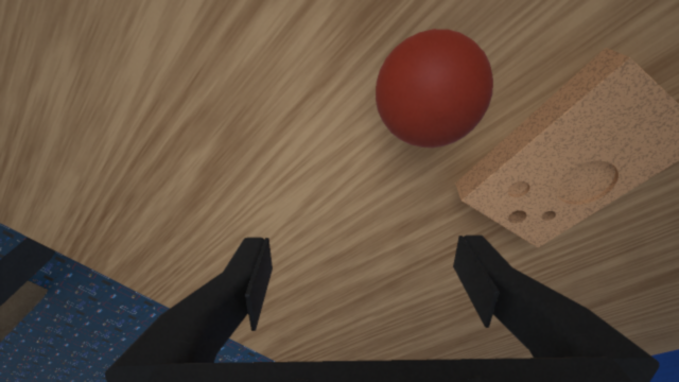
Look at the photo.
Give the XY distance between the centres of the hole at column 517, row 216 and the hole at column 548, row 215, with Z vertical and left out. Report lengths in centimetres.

2.2

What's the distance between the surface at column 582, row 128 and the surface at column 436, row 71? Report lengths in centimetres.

11.7

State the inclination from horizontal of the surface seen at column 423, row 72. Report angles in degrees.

38

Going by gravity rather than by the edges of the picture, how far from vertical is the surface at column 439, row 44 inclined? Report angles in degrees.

26

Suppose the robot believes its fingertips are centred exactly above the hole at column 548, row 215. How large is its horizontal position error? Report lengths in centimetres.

15.8

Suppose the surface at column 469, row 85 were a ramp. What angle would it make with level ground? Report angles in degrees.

35

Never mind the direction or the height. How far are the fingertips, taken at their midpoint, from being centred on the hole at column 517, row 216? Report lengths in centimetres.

14.1

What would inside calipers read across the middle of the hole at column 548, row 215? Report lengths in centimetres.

1.0

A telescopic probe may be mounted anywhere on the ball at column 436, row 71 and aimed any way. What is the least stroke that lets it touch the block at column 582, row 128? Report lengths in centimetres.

4.7

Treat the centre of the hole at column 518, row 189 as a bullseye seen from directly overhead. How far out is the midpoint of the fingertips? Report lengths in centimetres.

12.1

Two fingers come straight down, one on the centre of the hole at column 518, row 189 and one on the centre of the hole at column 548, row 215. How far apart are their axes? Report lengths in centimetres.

3.8

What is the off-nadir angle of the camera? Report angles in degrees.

38

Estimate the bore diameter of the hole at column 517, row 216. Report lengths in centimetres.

1.3

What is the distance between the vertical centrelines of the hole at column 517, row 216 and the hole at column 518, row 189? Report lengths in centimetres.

2.7

